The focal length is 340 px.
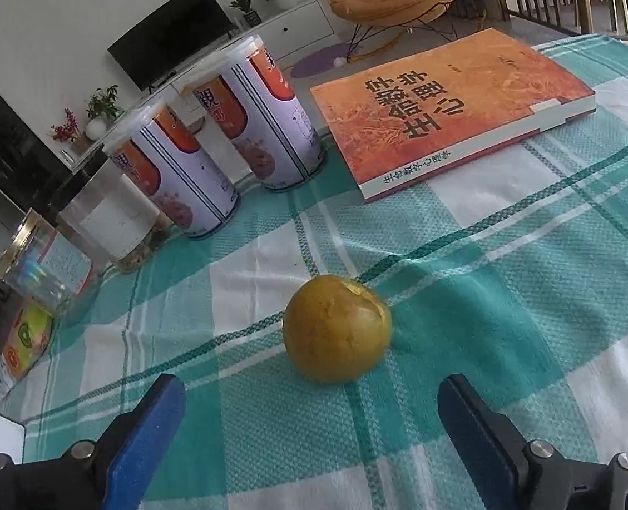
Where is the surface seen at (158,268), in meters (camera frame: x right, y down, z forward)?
(-0.144, 0.011, 0.296)

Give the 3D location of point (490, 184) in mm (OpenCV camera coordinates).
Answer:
(107, -45, 187)

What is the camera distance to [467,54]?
0.797 ft

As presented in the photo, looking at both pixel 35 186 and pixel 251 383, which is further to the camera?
pixel 35 186

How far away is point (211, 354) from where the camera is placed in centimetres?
20.4

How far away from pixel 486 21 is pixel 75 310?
7.370 ft

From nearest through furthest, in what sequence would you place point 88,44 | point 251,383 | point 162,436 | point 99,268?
point 162,436, point 251,383, point 99,268, point 88,44

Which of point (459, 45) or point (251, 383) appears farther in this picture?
point (459, 45)

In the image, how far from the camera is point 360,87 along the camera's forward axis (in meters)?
0.27

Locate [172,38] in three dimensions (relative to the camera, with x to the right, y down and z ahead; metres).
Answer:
(-1.014, -1.608, 1.978)

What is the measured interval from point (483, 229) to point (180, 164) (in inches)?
8.47

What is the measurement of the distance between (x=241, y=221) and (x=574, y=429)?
0.26 meters

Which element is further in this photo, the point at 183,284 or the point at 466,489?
the point at 183,284

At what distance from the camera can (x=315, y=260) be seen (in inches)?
8.38

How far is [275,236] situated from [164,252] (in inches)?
5.24

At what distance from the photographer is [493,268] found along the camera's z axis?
0.15 meters

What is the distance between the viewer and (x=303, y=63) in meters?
2.11

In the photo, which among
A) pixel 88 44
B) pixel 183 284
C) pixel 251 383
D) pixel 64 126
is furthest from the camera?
pixel 64 126

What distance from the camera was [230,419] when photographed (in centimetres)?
16.9

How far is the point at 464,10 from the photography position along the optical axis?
1.53m

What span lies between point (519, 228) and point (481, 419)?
12.1 cm

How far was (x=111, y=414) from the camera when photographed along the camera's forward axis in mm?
210

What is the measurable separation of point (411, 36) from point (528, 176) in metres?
1.98
